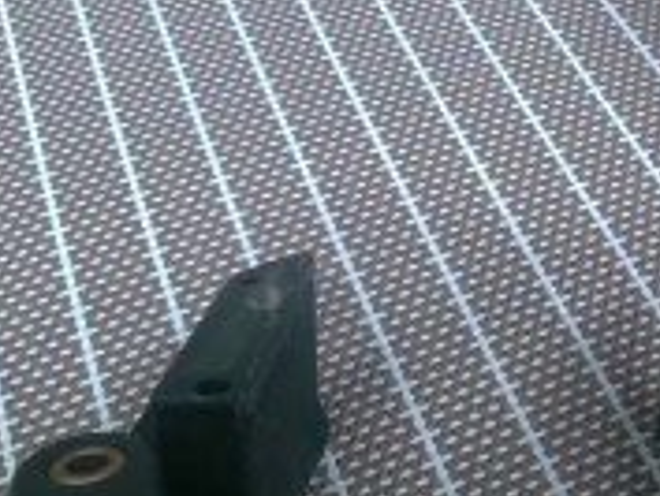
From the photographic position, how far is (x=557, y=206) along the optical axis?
4.83 inches

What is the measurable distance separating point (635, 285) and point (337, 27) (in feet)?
0.232

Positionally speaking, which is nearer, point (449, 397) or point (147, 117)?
point (449, 397)

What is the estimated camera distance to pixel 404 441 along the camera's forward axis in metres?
0.104

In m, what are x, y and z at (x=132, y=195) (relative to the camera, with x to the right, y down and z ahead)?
(-0.030, -0.008, 0.131)

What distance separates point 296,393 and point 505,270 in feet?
0.152

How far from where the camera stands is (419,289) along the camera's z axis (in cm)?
11.7

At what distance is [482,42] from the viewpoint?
0.470ft

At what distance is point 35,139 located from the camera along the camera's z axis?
0.457ft

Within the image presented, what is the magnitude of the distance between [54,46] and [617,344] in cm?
10.9

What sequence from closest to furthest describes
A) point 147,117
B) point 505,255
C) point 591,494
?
point 591,494 < point 505,255 < point 147,117

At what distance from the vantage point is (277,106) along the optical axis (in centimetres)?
13.9

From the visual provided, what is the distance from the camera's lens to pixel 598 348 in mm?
109

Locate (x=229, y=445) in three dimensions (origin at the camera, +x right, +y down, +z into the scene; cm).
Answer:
(-0.8, 1.7, 6.9)

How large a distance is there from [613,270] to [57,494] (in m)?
0.083

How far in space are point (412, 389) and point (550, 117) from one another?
0.054 metres

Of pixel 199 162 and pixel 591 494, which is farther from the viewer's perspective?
pixel 199 162

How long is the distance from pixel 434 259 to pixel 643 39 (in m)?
0.060

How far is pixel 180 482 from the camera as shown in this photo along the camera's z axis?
71 mm

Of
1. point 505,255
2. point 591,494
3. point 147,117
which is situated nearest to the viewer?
point 591,494

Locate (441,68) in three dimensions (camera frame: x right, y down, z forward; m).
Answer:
(0.020, -0.031, 0.141)

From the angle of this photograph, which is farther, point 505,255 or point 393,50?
point 393,50

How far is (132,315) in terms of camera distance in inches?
4.67
